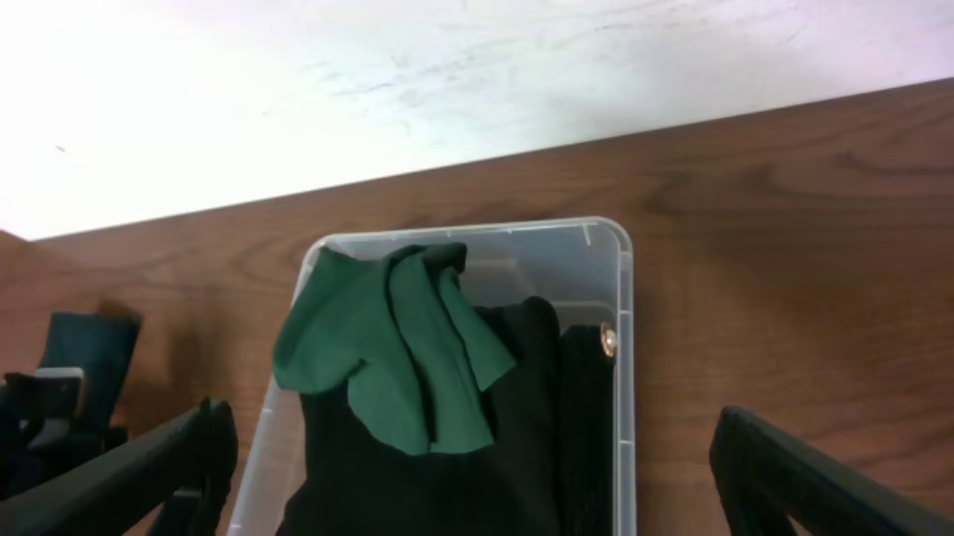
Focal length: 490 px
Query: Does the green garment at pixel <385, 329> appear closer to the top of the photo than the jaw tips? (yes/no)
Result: yes
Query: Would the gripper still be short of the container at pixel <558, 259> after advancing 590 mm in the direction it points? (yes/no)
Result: no
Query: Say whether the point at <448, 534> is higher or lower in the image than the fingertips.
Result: lower
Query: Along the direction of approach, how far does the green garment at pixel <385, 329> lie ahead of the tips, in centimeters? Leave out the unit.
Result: 21.0
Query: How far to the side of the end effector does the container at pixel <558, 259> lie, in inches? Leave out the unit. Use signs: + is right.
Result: 2.7
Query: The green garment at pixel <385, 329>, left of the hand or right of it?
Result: left
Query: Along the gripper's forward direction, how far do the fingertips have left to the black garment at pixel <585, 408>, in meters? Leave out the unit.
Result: 0.175
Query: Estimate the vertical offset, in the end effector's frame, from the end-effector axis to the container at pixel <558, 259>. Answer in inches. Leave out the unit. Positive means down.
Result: 3.5
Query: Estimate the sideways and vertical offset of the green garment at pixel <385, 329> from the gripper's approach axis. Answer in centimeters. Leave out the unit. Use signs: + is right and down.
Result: -6.1, 10.5
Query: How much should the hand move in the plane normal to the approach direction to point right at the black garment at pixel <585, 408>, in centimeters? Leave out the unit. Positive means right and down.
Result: 7.2, 14.3
